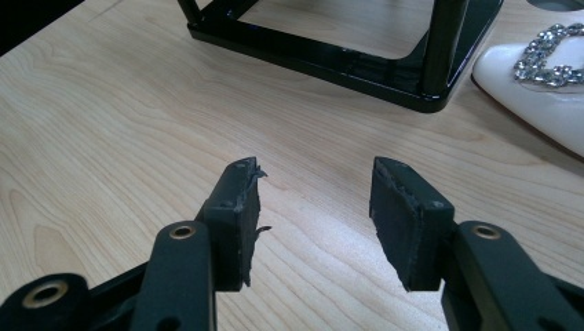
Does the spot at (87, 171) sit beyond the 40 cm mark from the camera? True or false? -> false
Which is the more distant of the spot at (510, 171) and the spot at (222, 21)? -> the spot at (222, 21)
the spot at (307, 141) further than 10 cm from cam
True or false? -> true
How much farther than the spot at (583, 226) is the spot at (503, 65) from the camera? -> 2.3 cm
